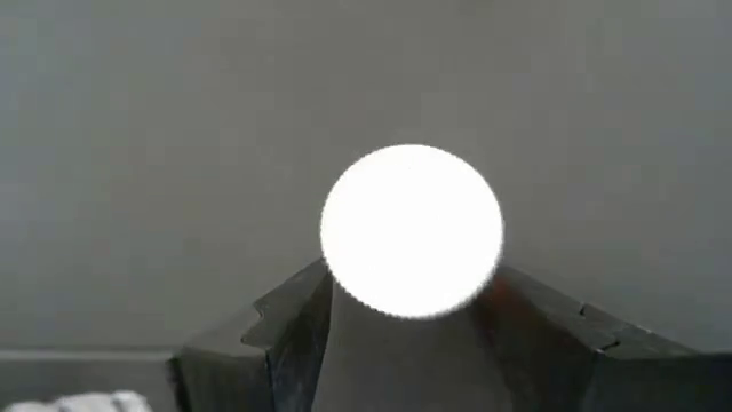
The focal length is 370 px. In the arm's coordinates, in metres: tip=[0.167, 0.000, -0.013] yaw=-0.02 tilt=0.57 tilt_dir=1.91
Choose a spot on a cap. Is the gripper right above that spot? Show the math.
Cap: pixel (413, 229)
Where the gripper would land: (403, 269)
Gap right in the picture ≈ 0.007 m
Gap up in the picture ≈ 0.007 m
Picture right, in the arm's axes = (cos(yaw), sin(yaw)) = (cos(-0.02), sin(-0.02)) = (1.000, -0.020)
Picture up, in the arm's axes = (-sin(yaw), cos(yaw)) = (0.020, 1.000)
Move = gap right × picture right + gap up × picture up = 0.007 × (1.000, -0.020) + 0.007 × (0.020, 1.000) = (0.007, 0.007) m
Goal = tip + move = (0.167, 0.000) + (0.007, 0.007) = (0.174, 0.007) m
Length of the move = √(0.007² + 0.007²) = 0.010 m
Lined up (within 0.02 m)? 0.010 < 0.02, so yes
